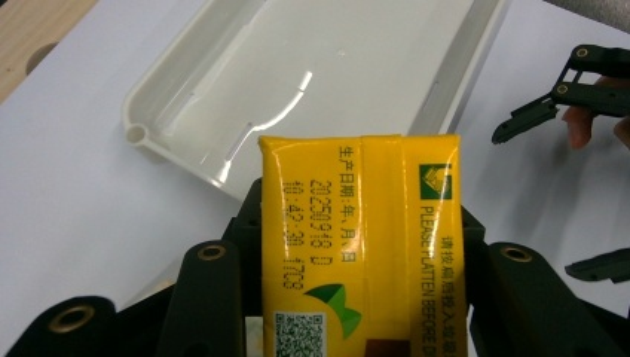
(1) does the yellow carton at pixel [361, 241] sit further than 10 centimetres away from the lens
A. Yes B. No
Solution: B
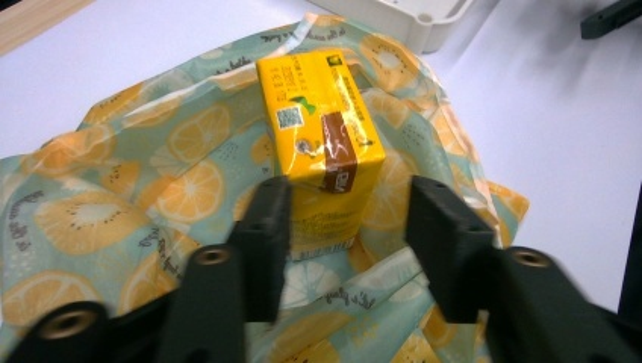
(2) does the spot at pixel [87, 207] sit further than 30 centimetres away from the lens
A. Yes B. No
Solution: B
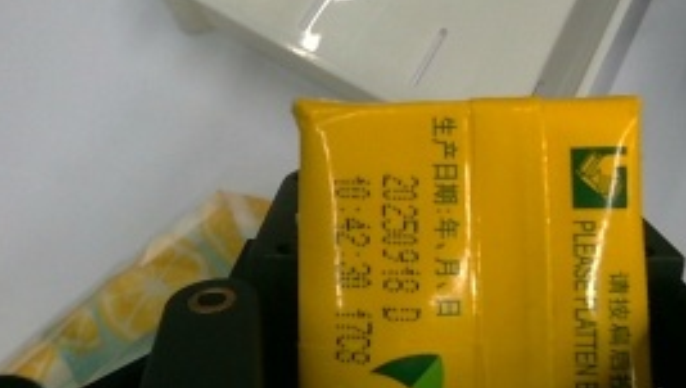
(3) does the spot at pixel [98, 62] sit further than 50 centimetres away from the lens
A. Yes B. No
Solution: B
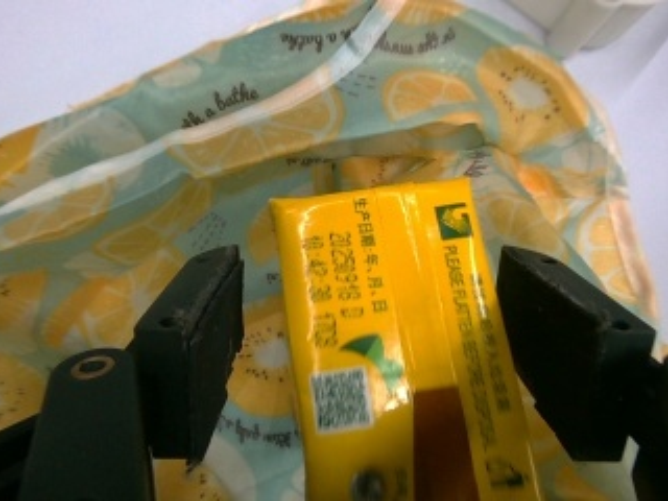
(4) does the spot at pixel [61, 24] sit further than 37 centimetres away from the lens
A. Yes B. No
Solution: B
